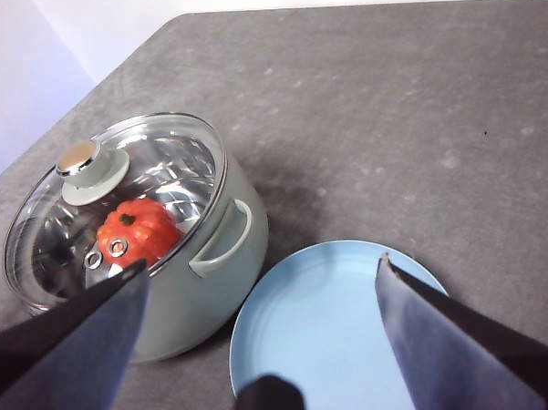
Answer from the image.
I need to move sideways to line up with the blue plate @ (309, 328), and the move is 44 mm right.
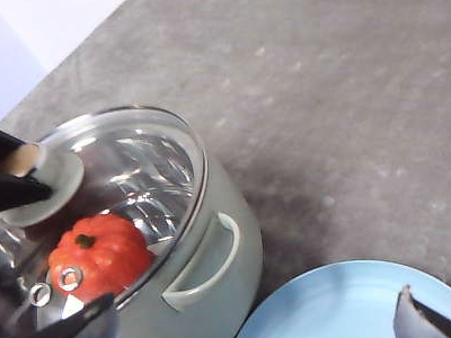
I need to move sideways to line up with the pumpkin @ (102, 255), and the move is 123 mm left.
